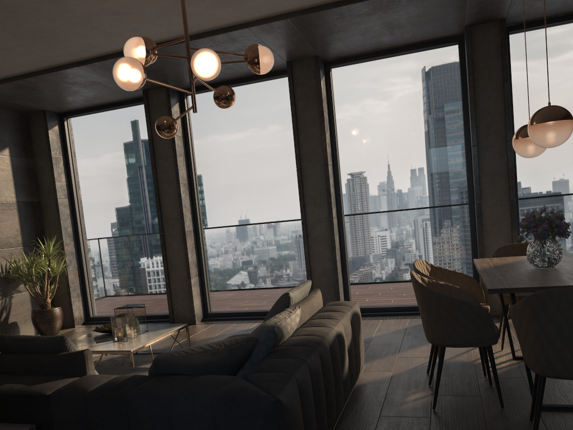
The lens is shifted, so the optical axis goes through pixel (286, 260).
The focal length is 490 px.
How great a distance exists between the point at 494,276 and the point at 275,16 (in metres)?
2.99

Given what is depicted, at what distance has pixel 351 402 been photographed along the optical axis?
3.29 m

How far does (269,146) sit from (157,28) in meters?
2.02

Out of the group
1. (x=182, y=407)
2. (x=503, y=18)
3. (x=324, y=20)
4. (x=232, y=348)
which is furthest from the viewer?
(x=503, y=18)

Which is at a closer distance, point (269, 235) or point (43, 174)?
point (269, 235)

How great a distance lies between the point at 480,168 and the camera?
16.9 feet

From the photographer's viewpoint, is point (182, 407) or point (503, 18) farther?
point (503, 18)

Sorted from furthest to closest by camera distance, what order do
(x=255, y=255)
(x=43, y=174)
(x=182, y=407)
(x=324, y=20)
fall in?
(x=43, y=174)
(x=255, y=255)
(x=324, y=20)
(x=182, y=407)

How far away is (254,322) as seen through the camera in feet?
20.1

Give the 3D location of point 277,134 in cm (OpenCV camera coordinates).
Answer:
(-11, -154, 605)

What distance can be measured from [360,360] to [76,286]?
16.4ft

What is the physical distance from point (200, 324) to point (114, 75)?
13.0 feet

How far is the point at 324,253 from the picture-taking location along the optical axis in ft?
18.9

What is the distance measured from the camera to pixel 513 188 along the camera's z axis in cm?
505

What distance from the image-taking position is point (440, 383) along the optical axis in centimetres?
346

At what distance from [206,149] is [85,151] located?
6.14 ft

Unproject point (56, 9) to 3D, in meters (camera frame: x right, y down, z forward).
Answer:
(-1.81, -1.97, 3.89)

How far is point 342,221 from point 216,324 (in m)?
2.03

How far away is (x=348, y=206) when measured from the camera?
19.3ft

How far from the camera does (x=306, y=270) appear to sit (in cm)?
583

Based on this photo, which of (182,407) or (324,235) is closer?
(182,407)

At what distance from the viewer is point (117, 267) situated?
698cm

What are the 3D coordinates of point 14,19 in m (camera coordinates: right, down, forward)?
(-2.20, -1.95, 4.00)
